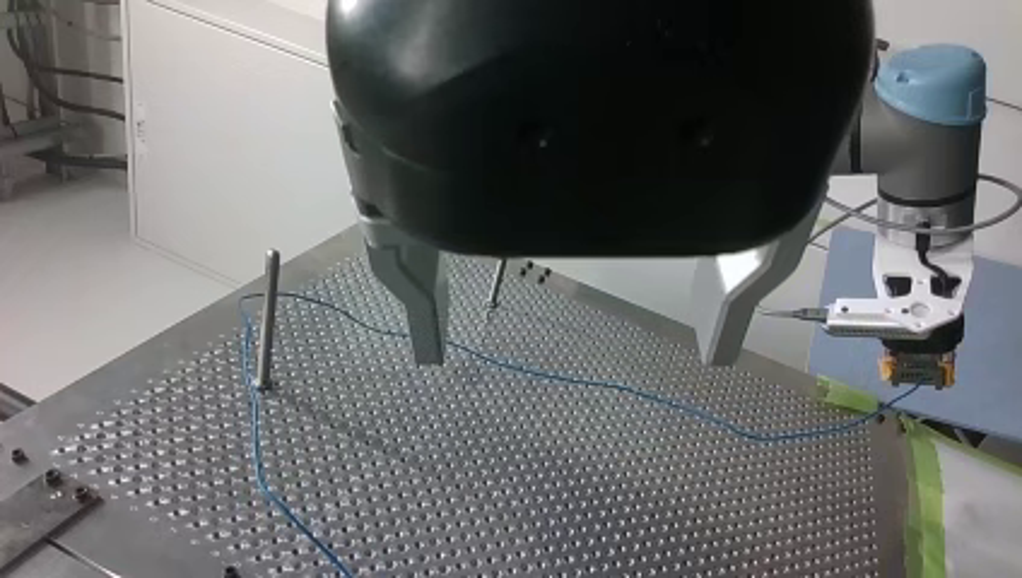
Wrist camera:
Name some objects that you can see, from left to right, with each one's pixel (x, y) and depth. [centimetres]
metal rod: [13, 400]; 68.3 cm
metal rod: [42, 133]; 212.3 cm
white cabinet: [237, 150]; 181.7 cm
metal rod: [263, 381]; 74.2 cm
green tape: [837, 393]; 99.0 cm
green tape: [924, 528]; 81.3 cm

